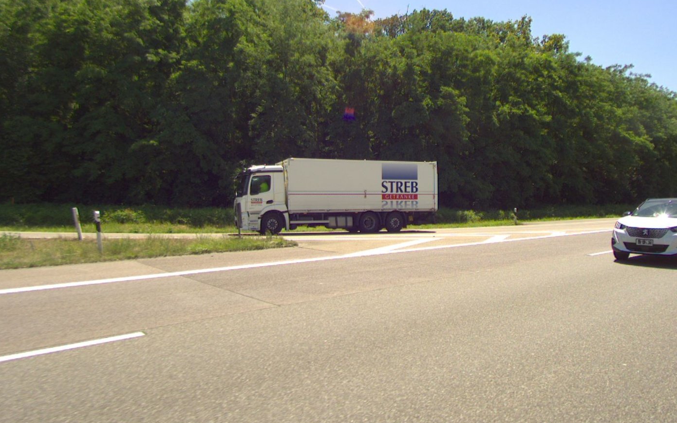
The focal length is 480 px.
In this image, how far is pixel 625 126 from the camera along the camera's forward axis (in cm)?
5112

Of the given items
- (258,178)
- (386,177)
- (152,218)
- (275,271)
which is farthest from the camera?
(152,218)

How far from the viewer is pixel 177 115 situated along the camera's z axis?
30.8 metres

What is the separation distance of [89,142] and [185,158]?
579cm

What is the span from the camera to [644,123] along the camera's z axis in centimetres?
5686

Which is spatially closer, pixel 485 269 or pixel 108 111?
pixel 485 269

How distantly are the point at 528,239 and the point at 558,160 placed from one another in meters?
38.7

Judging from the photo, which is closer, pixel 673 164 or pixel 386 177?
pixel 386 177

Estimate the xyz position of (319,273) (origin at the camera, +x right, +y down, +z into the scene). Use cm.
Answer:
(-37, 116, 941)

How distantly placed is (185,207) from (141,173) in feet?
14.7

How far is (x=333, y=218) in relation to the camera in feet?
72.1

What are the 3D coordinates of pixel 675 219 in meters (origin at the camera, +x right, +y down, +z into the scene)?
(7.72, 0.18, 11.12)

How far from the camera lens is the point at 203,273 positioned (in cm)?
939

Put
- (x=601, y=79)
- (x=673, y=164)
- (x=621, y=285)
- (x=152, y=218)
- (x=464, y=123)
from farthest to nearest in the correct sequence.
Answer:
(x=673, y=164)
(x=601, y=79)
(x=464, y=123)
(x=152, y=218)
(x=621, y=285)

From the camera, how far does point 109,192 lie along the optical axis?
32037 mm

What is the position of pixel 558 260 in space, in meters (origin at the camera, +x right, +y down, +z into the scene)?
(5.14, 1.11, 11.37)

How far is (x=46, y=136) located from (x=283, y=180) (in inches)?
742

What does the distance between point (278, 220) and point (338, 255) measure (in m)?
9.27

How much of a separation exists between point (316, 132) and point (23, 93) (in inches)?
833

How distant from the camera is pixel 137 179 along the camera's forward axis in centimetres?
3352

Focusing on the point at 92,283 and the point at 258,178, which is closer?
the point at 92,283

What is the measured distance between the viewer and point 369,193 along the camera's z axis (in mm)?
22489

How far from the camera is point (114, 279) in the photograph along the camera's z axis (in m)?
8.69
